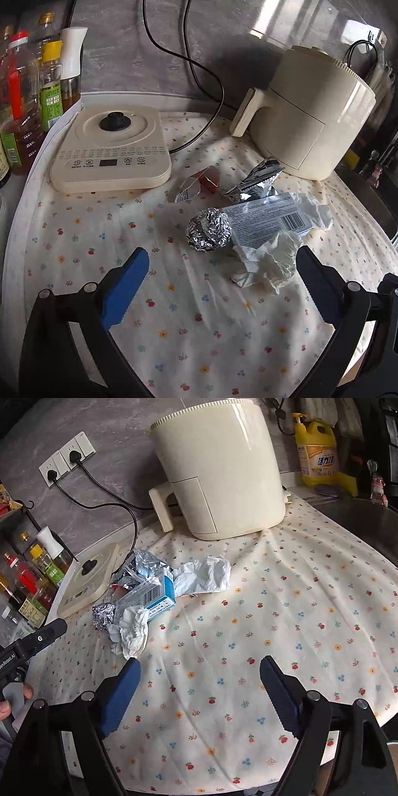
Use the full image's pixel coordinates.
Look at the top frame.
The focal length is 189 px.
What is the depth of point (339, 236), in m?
0.293
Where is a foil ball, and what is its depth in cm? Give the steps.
Position in the image: (209, 229)
Opposite edges: (186, 236), (229, 223)
Size in the image = sqrt((229 - 186)^2 + (236 - 223)^2) = 45 px
Actual size ≈ 4.6 cm
Depth = focal length * actual size / size in the image = 189 * 4.6 / 45 = 19.3 cm
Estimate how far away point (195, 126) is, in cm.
37.4
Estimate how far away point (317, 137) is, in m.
0.300
